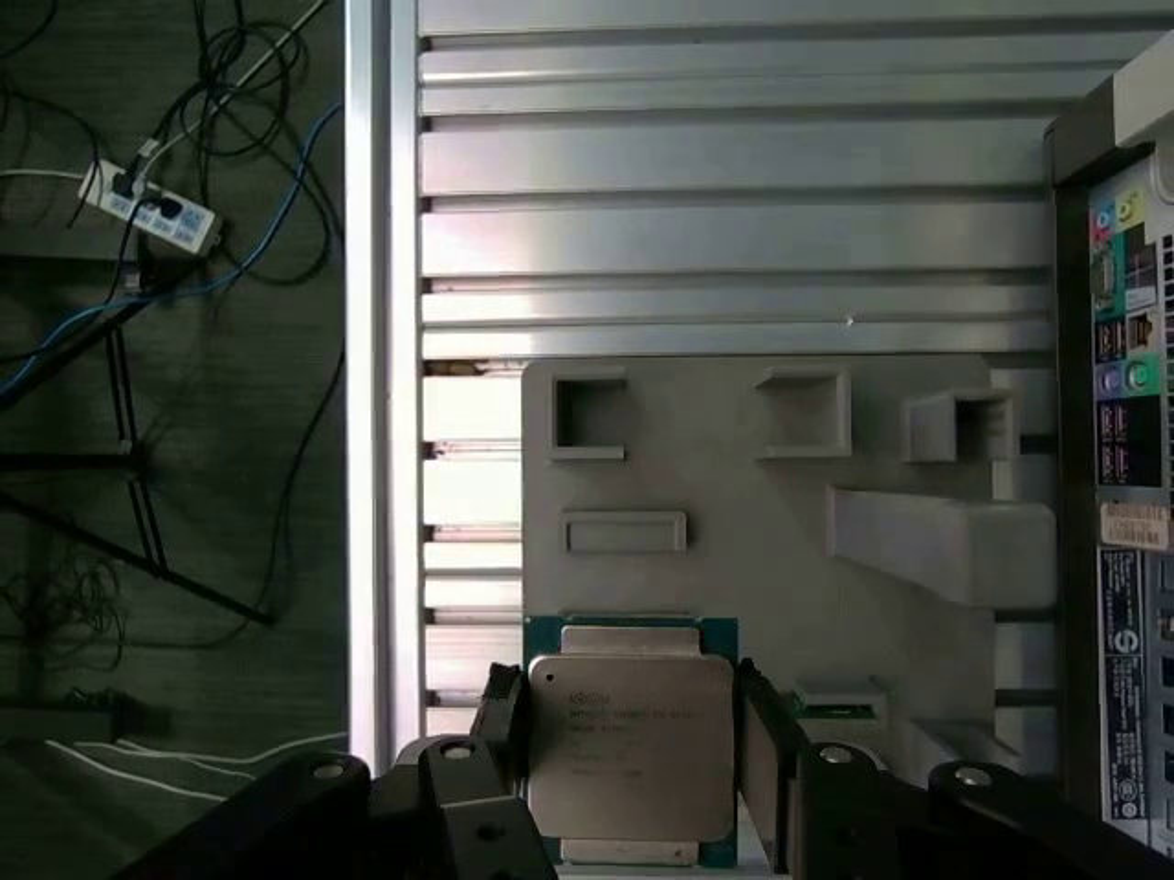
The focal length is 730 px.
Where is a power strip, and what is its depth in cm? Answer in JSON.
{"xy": [186, 224], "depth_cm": 120.5}
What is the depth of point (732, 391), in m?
0.337
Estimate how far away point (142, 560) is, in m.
1.053
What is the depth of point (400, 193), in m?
0.353
